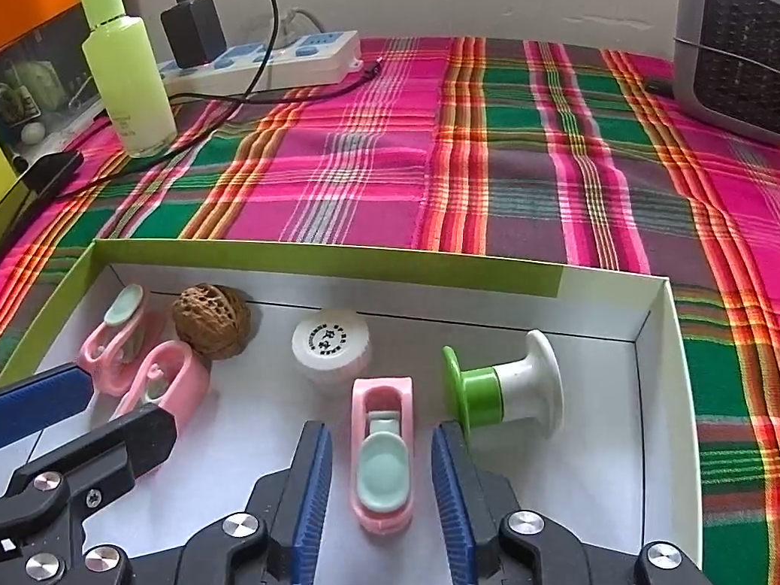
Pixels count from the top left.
Should someone behind the camera, looking the same way, grab the spool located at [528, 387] with their right or left hand to avoid reaching across their body?

Right.

Starting at the middle of the photo, does the path to the spool head towards or away from the right border?

Towards.

